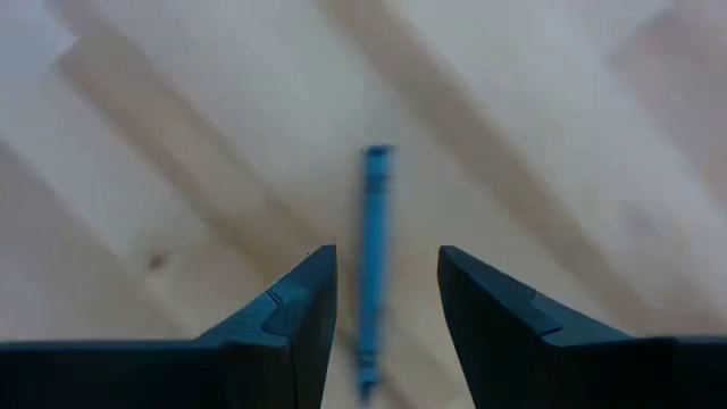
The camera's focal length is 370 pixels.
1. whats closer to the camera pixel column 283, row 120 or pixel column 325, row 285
pixel column 325, row 285
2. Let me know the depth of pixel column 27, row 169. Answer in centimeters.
13.0
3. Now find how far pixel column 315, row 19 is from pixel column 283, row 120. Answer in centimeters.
3.7
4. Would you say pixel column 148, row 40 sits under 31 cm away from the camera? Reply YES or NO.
YES
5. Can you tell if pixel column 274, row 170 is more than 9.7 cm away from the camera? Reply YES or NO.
YES
